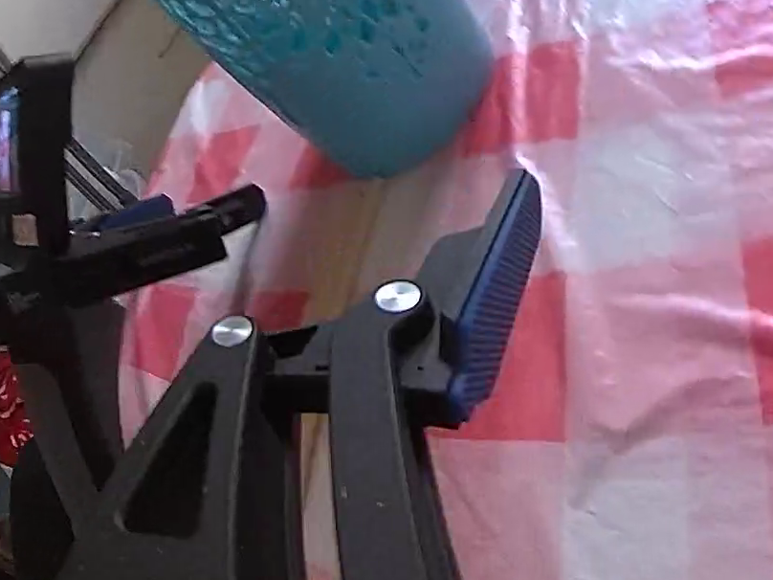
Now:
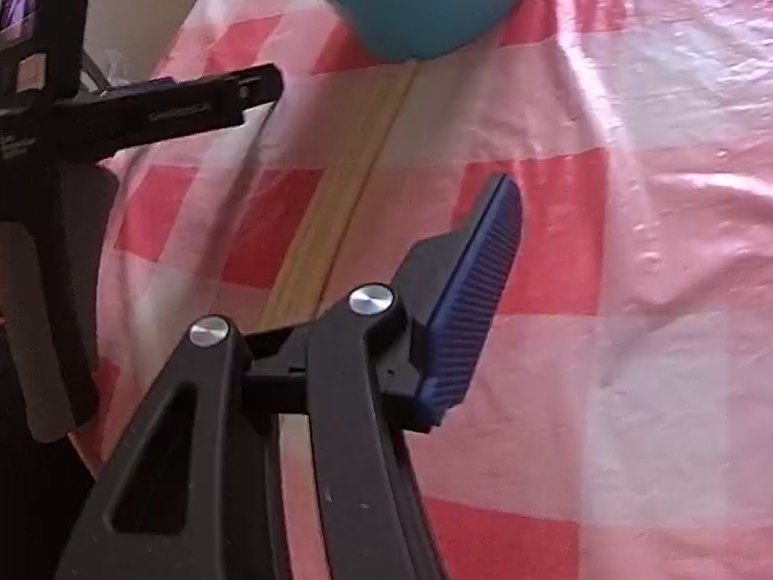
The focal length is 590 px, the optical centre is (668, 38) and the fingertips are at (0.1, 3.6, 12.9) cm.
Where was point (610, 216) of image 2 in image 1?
[571, 343]
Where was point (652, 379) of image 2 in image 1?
[619, 501]
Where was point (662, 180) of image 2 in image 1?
[619, 303]
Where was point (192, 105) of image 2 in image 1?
[177, 247]
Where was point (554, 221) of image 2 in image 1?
[519, 347]
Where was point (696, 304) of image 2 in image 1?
[656, 429]
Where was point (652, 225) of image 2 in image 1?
[611, 350]
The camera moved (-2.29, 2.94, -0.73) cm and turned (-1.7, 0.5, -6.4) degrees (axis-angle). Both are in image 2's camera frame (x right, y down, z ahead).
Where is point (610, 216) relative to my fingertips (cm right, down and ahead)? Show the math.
Same point in image 1: (571, 343)
Lens distortion: too large to triangulate
Depth ≈ 16.7 cm
Right of the camera ≈ -1.7 cm
Down from the camera ≈ 5.2 cm
Offset = (right, down, depth) − fingertips = (-1.7, 5.2, 16.7) − (0.1, 3.6, 12.9) = (-1.8, 1.6, 3.8) cm
Between the fingers? no
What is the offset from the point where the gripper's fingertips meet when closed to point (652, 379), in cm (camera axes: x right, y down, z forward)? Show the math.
Same point in image 1: (619, 501)
Lens distortion: too large to triangulate
Depth ≈ 12.8 cm
Right of the camera ≈ -0.4 cm
Down from the camera ≈ 8.4 cm
Offset = (right, down, depth) − fingertips = (-0.4, 8.4, 12.8) − (0.1, 3.6, 12.9) = (-0.5, 4.8, -0.1) cm
Between the fingers? no
